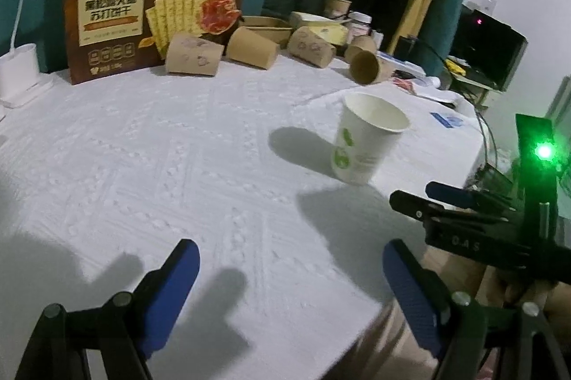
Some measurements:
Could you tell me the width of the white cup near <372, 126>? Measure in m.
0.054

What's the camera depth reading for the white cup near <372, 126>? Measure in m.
0.232

